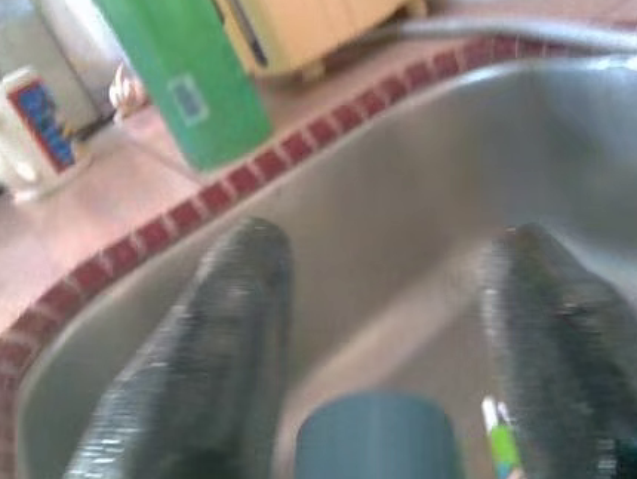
The scene depth at the spot at pixel x=474, y=54 is 362 mm.
Taking the spot at pixel x=17, y=278 as the reference, the spot at pixel x=37, y=45 is farther away by 317 mm.
In camera coordinates, the spot at pixel x=356, y=368 has a depth of 383 mm.
